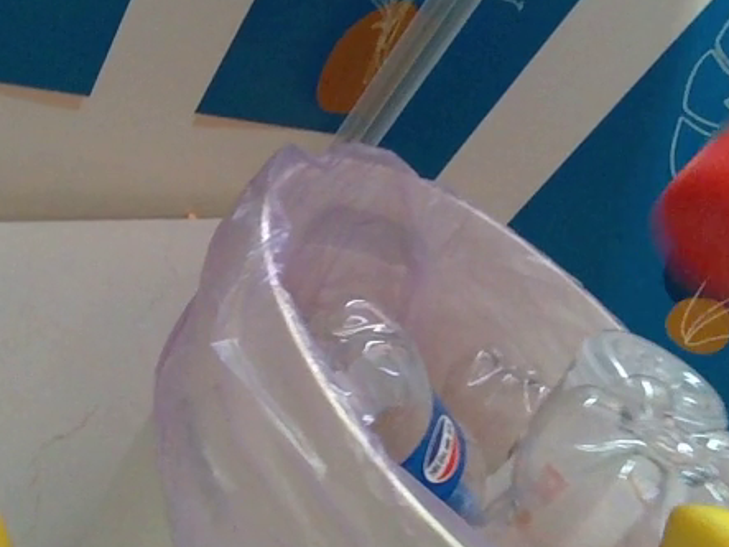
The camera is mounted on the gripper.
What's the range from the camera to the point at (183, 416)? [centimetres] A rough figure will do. 21 cm.
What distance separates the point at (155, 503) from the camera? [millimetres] 238 mm.
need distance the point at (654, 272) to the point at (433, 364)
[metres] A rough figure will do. 0.42 m.
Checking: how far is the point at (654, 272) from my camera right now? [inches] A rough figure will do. 28 in.
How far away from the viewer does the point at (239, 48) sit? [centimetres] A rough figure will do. 65 cm.
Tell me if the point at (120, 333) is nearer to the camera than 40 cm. No.
